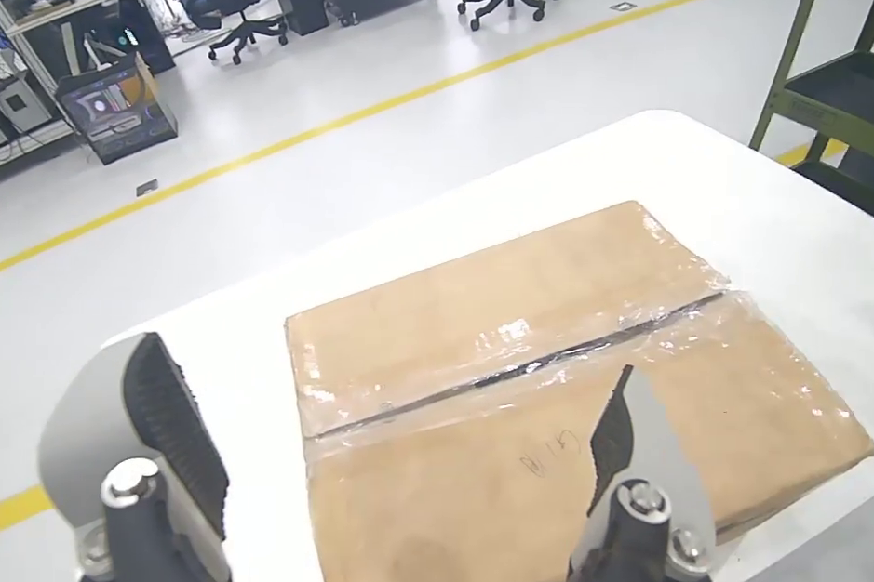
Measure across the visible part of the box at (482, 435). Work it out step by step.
Real span ≈ 30.6 cm
Edge pixels: (309, 495), (780, 334)
Span in pixels = sqrt((780 - 309)^2 + (495 - 334)^2) = 498 px
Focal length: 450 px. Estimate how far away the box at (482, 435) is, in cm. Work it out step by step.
Depth = focal length * real span / span in pixels = 450 * 30.6 / 498 = 27.7 cm
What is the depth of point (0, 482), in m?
1.26
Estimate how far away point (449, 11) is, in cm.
298.5
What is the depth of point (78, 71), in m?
2.33
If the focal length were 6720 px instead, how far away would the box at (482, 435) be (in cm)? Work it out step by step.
Depth = focal length * real span / span in pixels = 6720 * 30.6 / 498 = 412.9 cm
